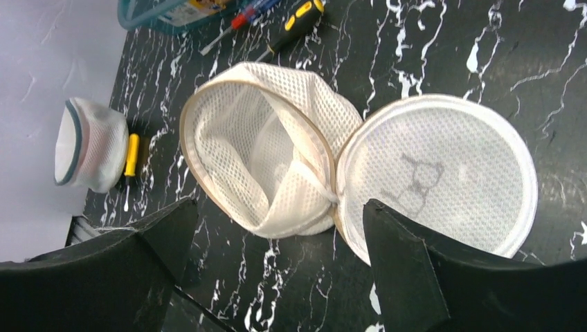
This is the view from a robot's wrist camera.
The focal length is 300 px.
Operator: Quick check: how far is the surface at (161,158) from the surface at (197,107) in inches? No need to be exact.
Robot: 11in
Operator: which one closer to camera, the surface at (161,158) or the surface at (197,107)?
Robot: the surface at (197,107)
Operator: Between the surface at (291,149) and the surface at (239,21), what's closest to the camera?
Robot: the surface at (291,149)
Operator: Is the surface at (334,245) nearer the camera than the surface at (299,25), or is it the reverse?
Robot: the surface at (334,245)
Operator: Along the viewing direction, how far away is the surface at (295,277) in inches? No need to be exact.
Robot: 13in
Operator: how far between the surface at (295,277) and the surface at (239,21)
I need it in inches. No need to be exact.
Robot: 14in
